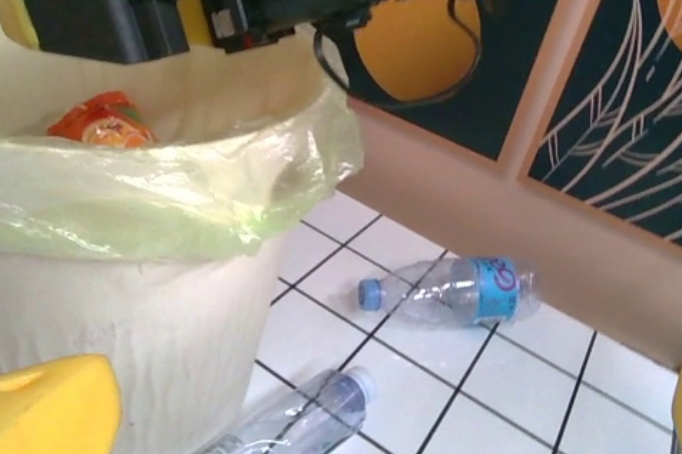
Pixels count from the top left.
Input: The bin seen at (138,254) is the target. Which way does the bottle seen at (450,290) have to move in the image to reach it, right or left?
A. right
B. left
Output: B.
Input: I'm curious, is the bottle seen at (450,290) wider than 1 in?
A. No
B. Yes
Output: B.
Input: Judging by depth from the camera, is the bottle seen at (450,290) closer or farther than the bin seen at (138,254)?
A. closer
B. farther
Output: B.
